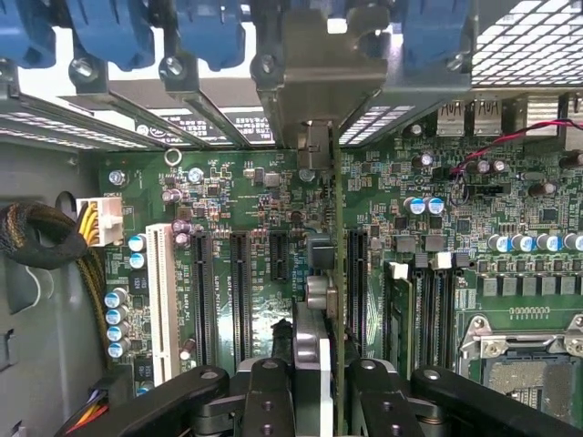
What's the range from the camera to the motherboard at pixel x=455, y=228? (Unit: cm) 19.0 centimetres
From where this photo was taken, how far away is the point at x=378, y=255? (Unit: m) 0.191 metres
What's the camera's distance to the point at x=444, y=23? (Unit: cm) 6.5 centimetres
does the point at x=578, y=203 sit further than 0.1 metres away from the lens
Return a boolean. true
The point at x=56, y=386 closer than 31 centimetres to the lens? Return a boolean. true
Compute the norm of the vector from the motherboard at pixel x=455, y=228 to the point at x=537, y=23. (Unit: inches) 4.5 inches
